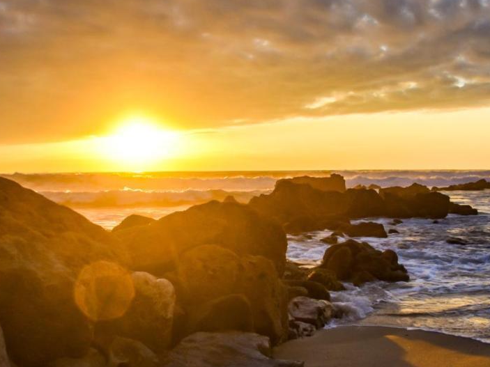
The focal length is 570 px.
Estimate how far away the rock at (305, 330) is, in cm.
739.5
